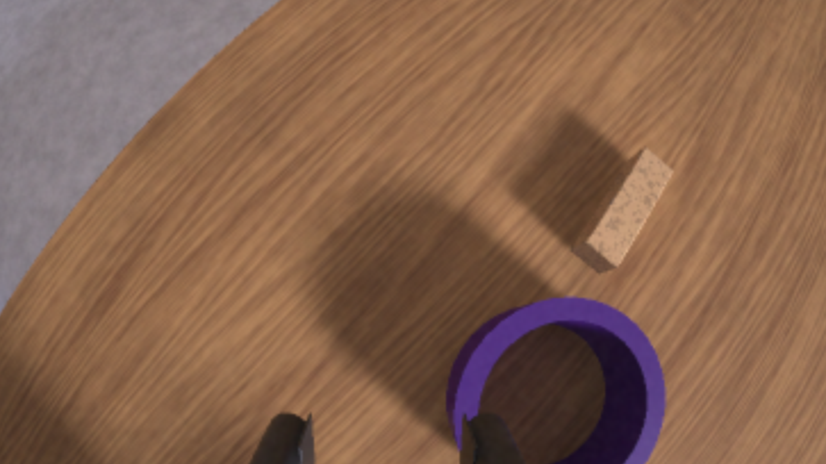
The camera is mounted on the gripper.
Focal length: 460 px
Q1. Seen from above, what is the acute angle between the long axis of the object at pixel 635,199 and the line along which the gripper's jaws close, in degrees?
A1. 51 deg

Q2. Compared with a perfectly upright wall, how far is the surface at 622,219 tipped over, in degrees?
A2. 90 deg

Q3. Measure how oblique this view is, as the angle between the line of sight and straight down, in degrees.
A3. 12 deg

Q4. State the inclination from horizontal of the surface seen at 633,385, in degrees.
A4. 89 deg

